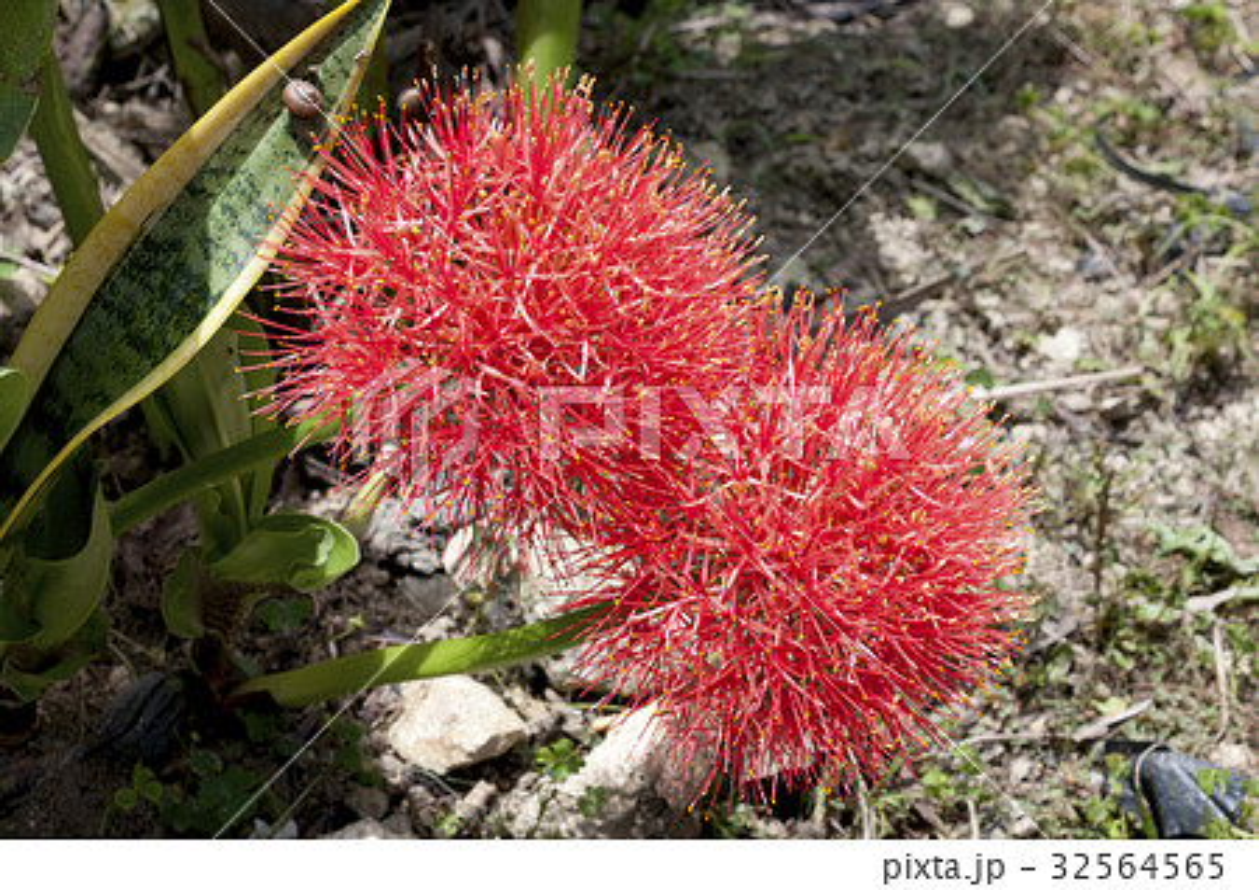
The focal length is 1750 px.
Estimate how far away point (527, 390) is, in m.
0.518
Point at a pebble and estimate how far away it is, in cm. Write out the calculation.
Position in the image: (454, 726)
Edge pixels: (390, 729), (524, 723)
Size in pixels = √((524 − 390)² + (729 − 723)²) = 134 px
Physical size ≈ 5.0 cm
Distance from the camera = focal length × physical size ÷ size in pixels = 1750 × 5.0 ÷ 134 = 65.3 cm
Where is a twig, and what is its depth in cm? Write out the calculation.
Position in the image: (1058, 384)
Edge pixels: (977, 396), (1142, 370)
Size in pixels = √((1142 − 977)² + (396 − 370)²) = 167 px
Physical size ≈ 7.3 cm
Distance from the camera = focal length × physical size ÷ size in pixels = 1750 × 7.3 ÷ 167 = 76.5 cm
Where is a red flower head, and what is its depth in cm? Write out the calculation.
Position in the image: (507, 298)
Edge pixels: (278, 387), (742, 219)
Size in pixels = √((742 − 278)² + (387 − 219)²) = 493 px
Physical size ≈ 15.0 cm
Distance from the camera = focal length × physical size ÷ size in pixels = 1750 × 15.0 ÷ 493 = 53.2 cm
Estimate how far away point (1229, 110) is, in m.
0.871
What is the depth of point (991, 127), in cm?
87.3
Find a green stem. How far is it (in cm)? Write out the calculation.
Position in the image: (421, 661)
Edge pixels: (233, 695), (602, 611)
Size in pixels = √((602 − 233)² + (695 − 611)²) = 378 px
Physical size ≈ 12.5 cm
Distance from the camera = focal length × physical size ÷ size in pixels = 1750 × 12.5 ÷ 378 = 57.9 cm
